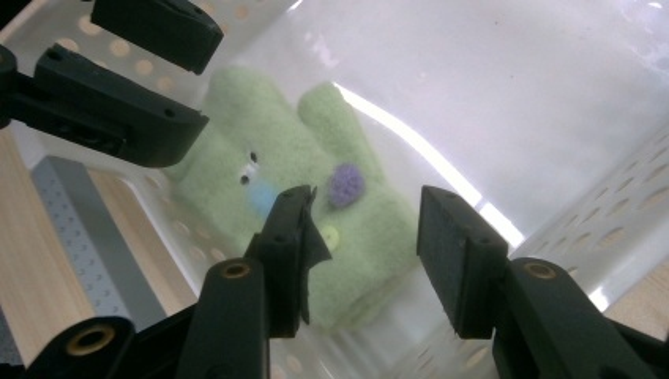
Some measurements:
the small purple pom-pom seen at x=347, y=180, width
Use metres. 0.013 meters
